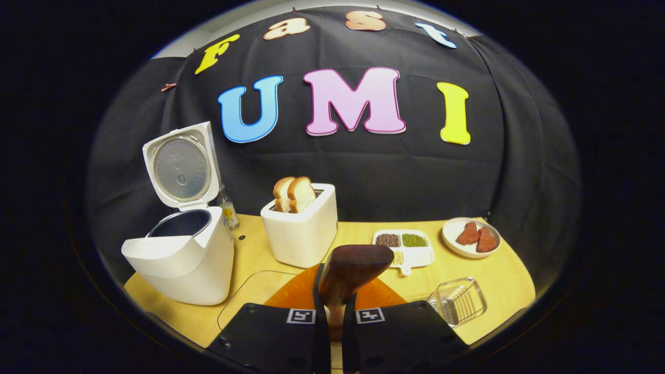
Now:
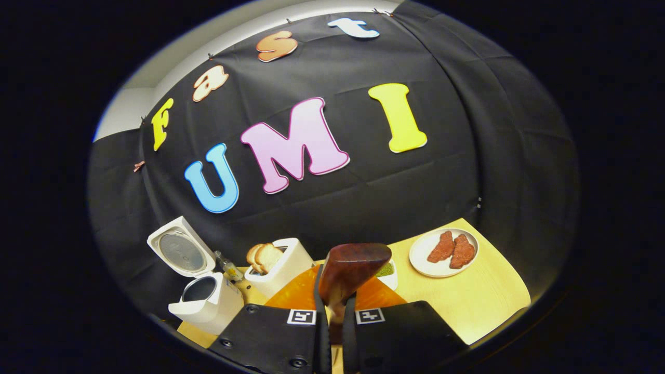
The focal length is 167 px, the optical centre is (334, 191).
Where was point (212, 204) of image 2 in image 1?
[236, 132]
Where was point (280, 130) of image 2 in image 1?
[349, 81]
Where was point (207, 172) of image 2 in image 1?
[247, 99]
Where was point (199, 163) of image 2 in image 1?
[243, 88]
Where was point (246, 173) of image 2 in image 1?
[293, 110]
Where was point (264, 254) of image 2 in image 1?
[300, 187]
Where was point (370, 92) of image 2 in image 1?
[438, 85]
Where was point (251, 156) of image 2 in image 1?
[308, 94]
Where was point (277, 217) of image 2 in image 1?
[307, 163]
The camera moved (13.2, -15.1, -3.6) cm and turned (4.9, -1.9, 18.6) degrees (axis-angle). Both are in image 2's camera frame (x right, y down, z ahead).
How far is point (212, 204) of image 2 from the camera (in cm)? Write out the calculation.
Same point in image 1: (236, 132)
Lens distortion: too large to triangulate
Depth by eye ≈ 65.5 cm
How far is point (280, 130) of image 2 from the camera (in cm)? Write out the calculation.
Same point in image 1: (349, 81)
Lens distortion: too large to triangulate
Depth by eye ≈ 55.8 cm
